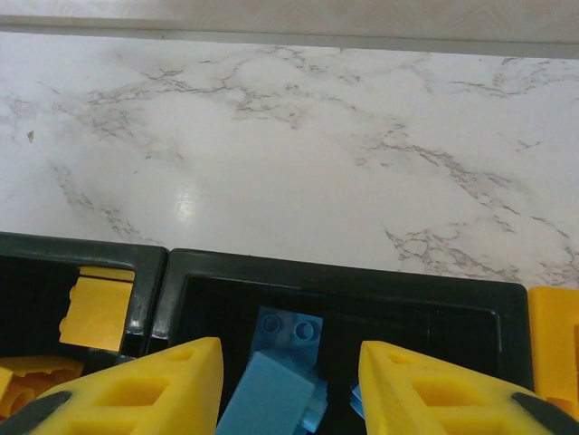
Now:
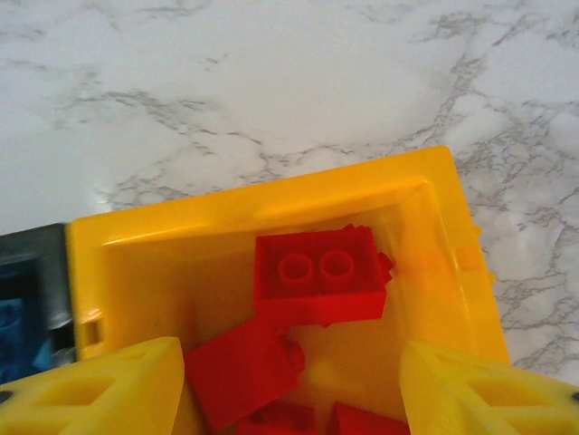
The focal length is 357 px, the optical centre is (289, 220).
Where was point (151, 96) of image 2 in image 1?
[456, 160]
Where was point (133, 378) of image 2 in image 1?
on the gripper
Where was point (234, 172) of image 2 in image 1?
[534, 257]
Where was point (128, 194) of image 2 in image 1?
[420, 245]
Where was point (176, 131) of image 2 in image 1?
[477, 200]
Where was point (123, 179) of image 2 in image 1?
[415, 230]
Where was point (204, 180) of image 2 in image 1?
[501, 256]
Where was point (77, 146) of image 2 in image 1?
[374, 186]
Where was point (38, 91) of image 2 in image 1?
[346, 127]
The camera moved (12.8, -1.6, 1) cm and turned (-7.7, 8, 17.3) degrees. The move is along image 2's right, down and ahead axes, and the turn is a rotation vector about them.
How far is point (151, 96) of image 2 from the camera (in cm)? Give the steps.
Match in image 1: (456, 160)
Lens distortion: small
Without the rotation = (456, 160) rotated by (7.7, -8, -17.3) degrees = (373, 74)
Shift in x = 373 - 151 = 222 px
Pixels from centre = 373 - 289 = 84 px
Depth = (focal length * move right - pixels from centre * move ahead) / shift = (357 * 12.8 - 84 * 1) / 222 = (4569.6 - 84) / 222 = 4485.6 / 222 = 20.2 cm
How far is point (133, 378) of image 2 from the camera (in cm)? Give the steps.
Match in image 1: it moves with the camera, so can't triangulate
Depth: about 6.9 cm
